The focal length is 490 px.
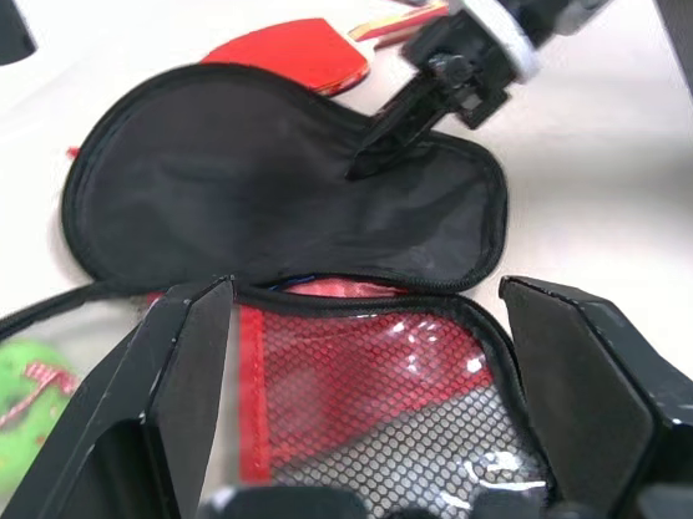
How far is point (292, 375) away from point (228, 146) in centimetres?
17.4

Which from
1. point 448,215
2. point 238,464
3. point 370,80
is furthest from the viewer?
point 370,80

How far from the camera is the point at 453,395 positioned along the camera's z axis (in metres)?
0.206

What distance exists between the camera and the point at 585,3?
0.250 metres

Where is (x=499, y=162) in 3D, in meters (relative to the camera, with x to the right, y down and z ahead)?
(0.103, -0.066, 0.333)

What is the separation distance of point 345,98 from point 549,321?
345 millimetres

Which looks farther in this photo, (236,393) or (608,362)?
(236,393)

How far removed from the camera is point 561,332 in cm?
8.1

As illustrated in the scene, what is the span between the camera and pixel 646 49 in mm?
420

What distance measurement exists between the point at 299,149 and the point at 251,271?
10.9 cm

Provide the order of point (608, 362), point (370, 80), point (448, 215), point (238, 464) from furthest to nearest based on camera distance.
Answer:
point (370, 80), point (448, 215), point (238, 464), point (608, 362)

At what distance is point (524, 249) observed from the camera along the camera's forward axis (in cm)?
27.5

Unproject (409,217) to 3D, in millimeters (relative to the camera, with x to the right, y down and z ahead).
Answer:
(36, -25, 288)

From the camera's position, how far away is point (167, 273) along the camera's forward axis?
25.8 cm

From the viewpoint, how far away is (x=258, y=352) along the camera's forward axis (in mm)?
228

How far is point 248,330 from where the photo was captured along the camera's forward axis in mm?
237

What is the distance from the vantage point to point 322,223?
28.9cm

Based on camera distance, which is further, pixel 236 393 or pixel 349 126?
pixel 349 126

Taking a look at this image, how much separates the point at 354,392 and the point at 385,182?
14.7cm

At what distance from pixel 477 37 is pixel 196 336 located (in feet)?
0.721

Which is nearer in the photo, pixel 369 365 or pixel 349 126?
pixel 369 365

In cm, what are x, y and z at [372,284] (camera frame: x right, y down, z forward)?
(1.3, 1.3, 24.9)

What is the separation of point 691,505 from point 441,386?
15.9 centimetres
